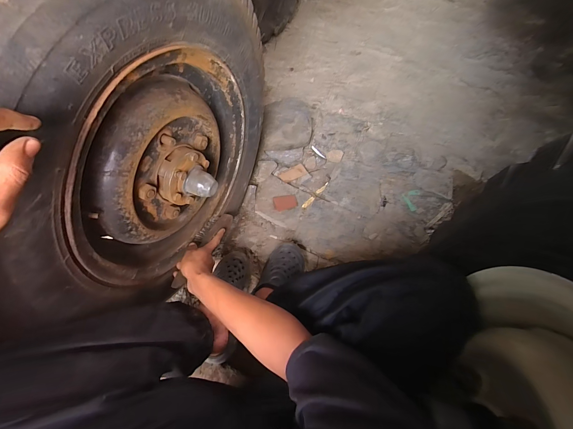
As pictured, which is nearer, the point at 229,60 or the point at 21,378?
the point at 21,378

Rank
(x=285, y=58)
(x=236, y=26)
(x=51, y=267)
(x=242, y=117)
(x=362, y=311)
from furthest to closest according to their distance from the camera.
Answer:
(x=285, y=58) > (x=242, y=117) > (x=236, y=26) > (x=362, y=311) > (x=51, y=267)

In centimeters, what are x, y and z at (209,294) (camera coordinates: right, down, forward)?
(-14.9, 15.5, 49.4)

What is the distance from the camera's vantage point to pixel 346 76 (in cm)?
110.4

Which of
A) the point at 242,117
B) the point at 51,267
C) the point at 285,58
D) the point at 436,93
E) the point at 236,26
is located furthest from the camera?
the point at 285,58

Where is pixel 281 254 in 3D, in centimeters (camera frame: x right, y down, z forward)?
(-1.5, 11.3, 72.0)

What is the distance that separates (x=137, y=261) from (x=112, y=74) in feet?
1.184

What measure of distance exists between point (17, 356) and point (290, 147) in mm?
812

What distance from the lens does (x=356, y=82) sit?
108.5cm

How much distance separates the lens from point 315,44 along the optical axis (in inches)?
47.59

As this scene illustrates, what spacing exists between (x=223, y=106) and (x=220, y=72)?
10.3 centimetres

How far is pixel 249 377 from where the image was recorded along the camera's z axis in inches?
23.11

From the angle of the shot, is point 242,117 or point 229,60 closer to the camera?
point 229,60

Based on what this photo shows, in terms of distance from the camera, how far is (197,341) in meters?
0.496

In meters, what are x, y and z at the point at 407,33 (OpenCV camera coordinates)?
(0.575, -0.861, 1.216)

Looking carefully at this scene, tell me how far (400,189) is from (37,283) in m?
0.898

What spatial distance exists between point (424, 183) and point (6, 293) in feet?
3.218

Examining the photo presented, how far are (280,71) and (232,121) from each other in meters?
0.640

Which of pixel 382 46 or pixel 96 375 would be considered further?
pixel 382 46

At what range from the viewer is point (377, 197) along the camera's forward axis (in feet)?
2.805

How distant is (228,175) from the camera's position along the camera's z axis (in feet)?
2.350

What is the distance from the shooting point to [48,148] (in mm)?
253

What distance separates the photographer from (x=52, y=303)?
12.83 inches
